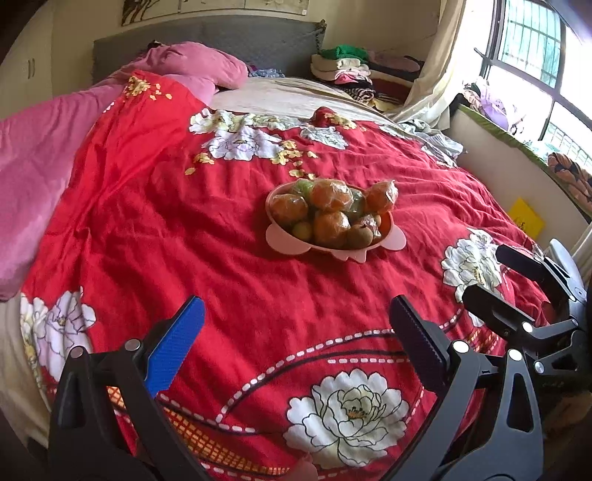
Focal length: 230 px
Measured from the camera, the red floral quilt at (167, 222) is 232 millimeters away.
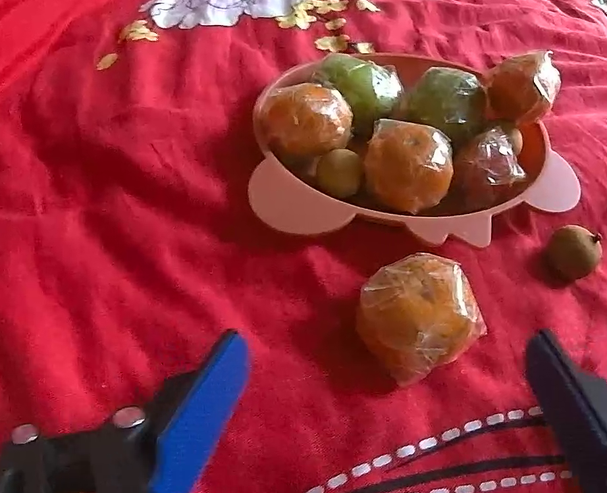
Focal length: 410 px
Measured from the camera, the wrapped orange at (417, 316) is 126 millimeters away.
